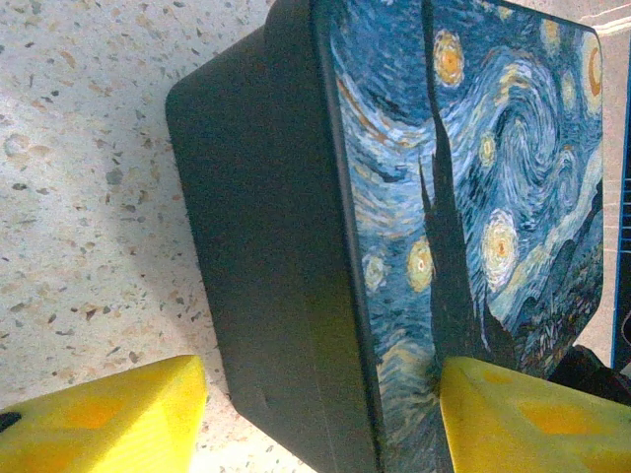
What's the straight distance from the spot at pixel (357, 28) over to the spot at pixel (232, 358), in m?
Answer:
About 0.104 m.
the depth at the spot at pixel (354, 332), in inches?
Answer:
2.9 in or so.
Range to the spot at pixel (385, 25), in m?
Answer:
Roughly 0.071 m.
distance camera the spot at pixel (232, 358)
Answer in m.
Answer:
I'd estimate 0.127 m.
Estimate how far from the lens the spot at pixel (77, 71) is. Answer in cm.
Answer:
That's 10.3 cm.
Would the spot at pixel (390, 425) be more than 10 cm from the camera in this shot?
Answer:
no
